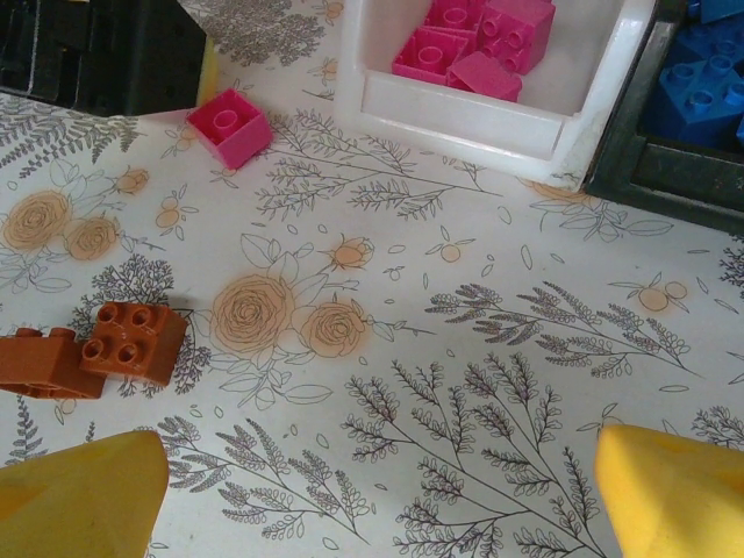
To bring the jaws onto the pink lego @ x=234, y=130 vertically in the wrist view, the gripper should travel 0.041 meters up.
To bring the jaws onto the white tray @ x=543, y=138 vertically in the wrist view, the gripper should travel 0.045 meters up.
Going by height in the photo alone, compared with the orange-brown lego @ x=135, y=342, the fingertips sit lower.
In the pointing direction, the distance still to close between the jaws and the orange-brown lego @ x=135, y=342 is 0.094 meters.
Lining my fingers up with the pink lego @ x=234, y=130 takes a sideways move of 0.075 meters left.
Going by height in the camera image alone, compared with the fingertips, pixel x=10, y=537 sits lower.
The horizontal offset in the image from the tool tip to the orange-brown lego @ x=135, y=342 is 0.103 meters left.
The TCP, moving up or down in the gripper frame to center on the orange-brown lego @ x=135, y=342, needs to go 0.034 meters down.
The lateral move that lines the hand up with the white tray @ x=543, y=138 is 0.071 meters right.
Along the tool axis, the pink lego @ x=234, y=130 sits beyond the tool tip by 0.182 meters.
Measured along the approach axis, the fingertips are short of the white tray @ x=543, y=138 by 0.127 meters.
